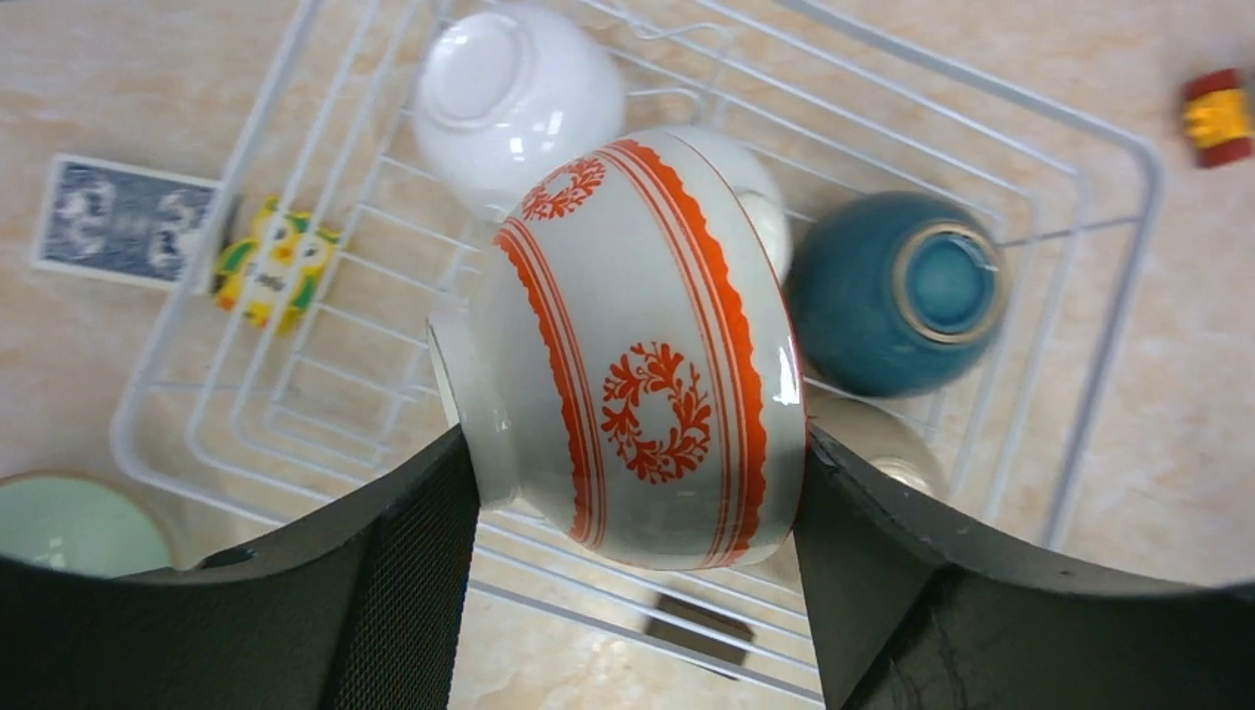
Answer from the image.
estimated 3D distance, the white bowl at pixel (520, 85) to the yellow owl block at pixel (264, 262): 18.2 cm
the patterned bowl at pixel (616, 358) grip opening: 7.4 cm
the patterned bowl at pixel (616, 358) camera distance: 12.0 cm
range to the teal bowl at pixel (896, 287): 31.6 cm
